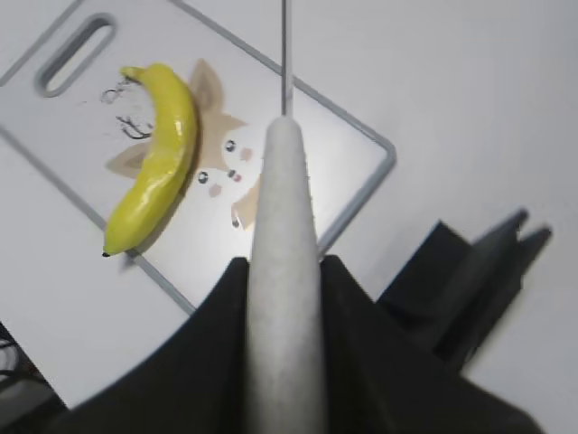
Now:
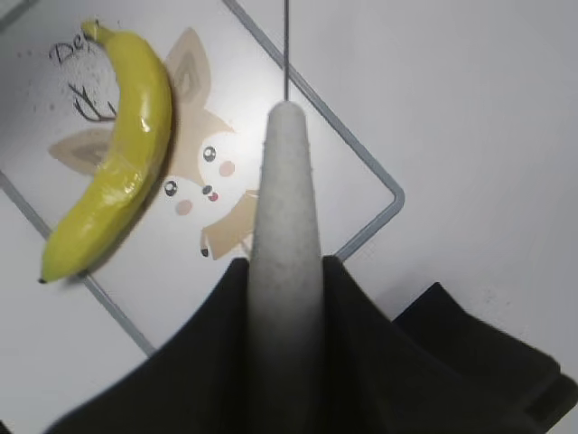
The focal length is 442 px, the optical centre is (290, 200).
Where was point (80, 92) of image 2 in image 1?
[126, 120]
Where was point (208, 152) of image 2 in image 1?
[229, 145]
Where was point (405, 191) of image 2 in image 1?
[396, 146]
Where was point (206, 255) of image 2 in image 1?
[236, 226]
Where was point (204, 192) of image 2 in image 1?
[229, 175]
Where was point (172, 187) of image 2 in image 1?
[204, 176]
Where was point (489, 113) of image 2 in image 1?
[448, 75]
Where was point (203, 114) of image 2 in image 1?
[221, 118]
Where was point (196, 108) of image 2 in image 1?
[215, 115]
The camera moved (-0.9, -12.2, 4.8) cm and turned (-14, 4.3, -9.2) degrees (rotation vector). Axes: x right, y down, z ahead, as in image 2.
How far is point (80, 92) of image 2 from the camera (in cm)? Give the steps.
Match in image 1: (126, 120)
Lens distortion: small
Without the rotation = (126, 120) rotated by (14, -4.3, 9.2) degrees = (97, -36)
Parallax in y = -36 - 92 = -128 px
Pixels from centre = -36 - 200 = -236 px
Depth = (focal length · move down - pixels from centre · move ahead) / parallax = (442 · (-12.2) - (-236) · 4.8) / (-128) = (-5392.4 - (-1132.8)) / (-128) = -4259.6 / (-128) = 33.3 cm
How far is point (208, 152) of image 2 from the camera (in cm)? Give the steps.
Match in image 1: (229, 145)
Lens distortion: small
Without the rotation = (229, 145) rotated by (14, -4.3, 9.2) degrees = (209, 15)
Parallax in y = 15 - 152 = -137 px
Pixels from centre = 15 - 200 = -185 px
Depth = (focal length · move down - pixels from centre · move ahead) / parallax = (442 · (-12.2) - (-185) · 4.8) / (-137) = (-5392.4 - (-888)) / (-137) = -4504.4 / (-137) = 32.9 cm
